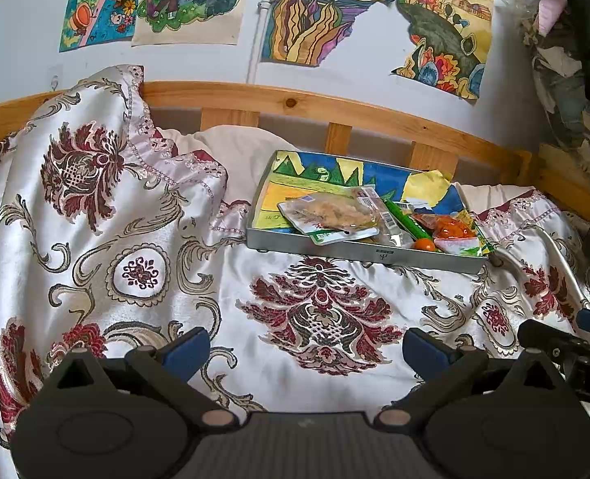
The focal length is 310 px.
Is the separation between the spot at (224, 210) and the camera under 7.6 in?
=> no
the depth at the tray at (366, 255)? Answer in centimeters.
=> 39.0 cm
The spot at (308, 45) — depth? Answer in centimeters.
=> 54.7 cm
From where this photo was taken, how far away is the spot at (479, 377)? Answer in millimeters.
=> 74 mm
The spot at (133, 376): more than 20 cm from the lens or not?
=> no
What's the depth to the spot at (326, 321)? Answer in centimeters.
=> 29.3 cm
